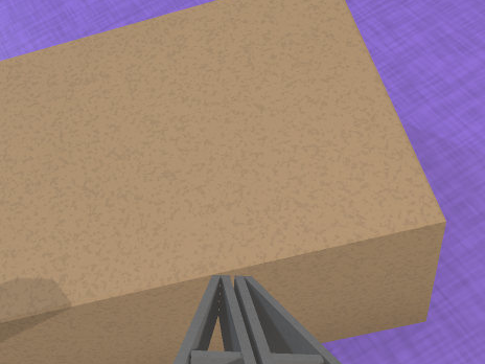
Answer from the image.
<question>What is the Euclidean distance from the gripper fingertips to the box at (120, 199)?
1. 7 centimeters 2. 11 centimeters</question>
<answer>1.</answer>
